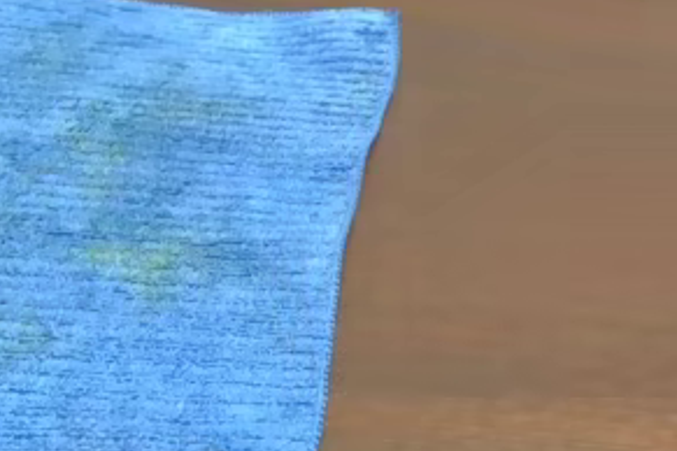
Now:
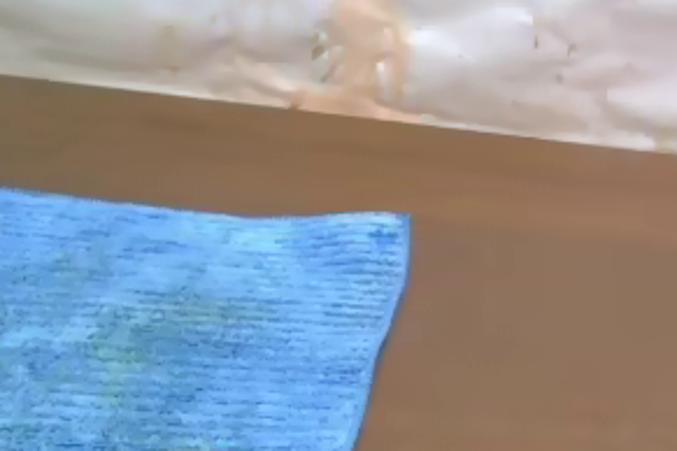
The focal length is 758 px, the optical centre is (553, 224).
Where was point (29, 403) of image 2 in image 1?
[13, 193]
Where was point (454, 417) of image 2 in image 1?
[447, 215]
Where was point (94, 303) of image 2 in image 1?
[71, 96]
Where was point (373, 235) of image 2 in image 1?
[360, 33]
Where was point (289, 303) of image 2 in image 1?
[275, 100]
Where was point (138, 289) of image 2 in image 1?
[116, 83]
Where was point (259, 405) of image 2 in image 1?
[248, 200]
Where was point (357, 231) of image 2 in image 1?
[343, 28]
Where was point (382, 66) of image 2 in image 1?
out of view
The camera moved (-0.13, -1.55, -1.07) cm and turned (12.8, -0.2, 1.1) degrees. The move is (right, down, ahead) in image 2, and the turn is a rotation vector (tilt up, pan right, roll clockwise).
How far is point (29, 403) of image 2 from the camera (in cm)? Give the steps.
In image 1: (13, 193)
Lens distortion: too large to triangulate
Estimated depth: about 31.8 cm
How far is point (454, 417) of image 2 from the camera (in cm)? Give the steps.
In image 1: (447, 215)
Lens distortion: small
Without the rotation = (447, 215) rotated by (-12.8, 0.2, -1.1) degrees = (449, 389)
Parallax in y = 389 - 417 = -28 px
Pixels from centre = 389 - 224 = 165 px
Depth = (focal length * move down - pixels from centre * move ahead) / parallax = (758 * (-1.55) - 165 * (-1.07)) / (-28) = (-1174.9 - (-176.55)) / (-28) = -998.35 / (-28) = 35.7 cm
